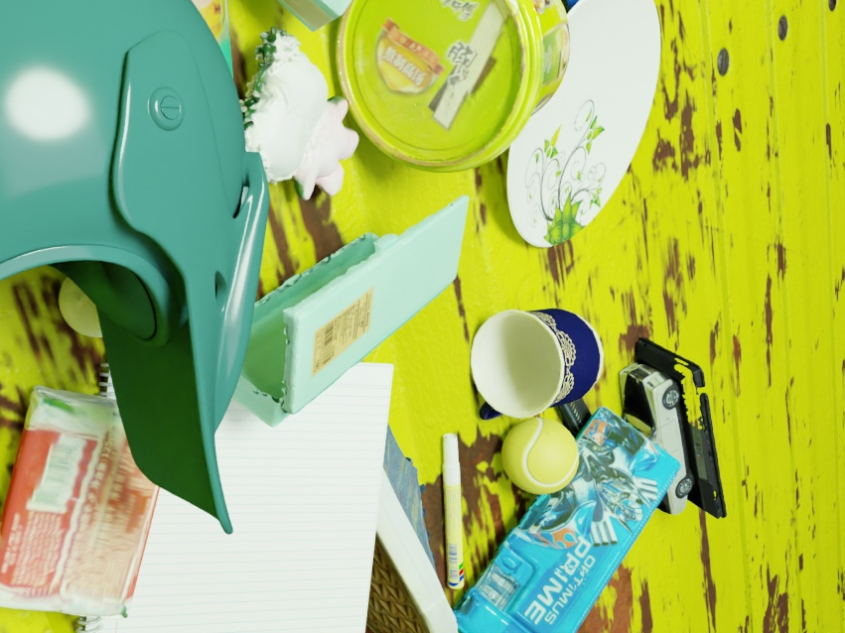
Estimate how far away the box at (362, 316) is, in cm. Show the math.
Edge pixels: (234, 395), (468, 203)
Real size ~ 18.2 cm
Apparent size = sqrt((468 - 234)**2 + (395 - 203)**2) = 303 px
Focal length ~ 910 px
Depth = focal length * real size / apparent size = 910 * 18.2 / 303 = 54.7 cm
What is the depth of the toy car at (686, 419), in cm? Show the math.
Edge pixels: (649, 339), (676, 514)
Real size ~ 18.2 cm
Apparent size = sqrt((676 - 649)**2 + (514 - 339)**2) = 177 px
Depth = focal length * real size / apparent size = 910 * 18.2 / 177 = 93.6 cm
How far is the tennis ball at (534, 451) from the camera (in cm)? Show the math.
Edge pixels: (539, 416), (539, 494)
Real size ~ 6.7 cm
Apparent size = 494 - 416 = 78 px
Depth = focal length * real size / apparent size = 910 * 6.7 / 78 = 78.2 cm
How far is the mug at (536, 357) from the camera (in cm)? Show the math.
Edge pixels: (470, 363), (603, 363)
Real size ~ 11.1 cm
Apparent size = 603 - 470 = 133 px
Depth = focal length * real size / apparent size = 910 * 11.1 / 133 = 75.9 cm
